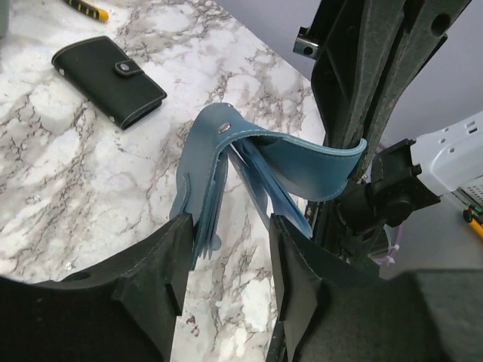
Q: If someone slid the black wallet farther out on the gripper's same side, would it move left or right as seen by the camera?
A: Left
Q: With columns numbered from the left edge, is the column shift that would bring the black wallet to the centre positive or negative?
A: Positive
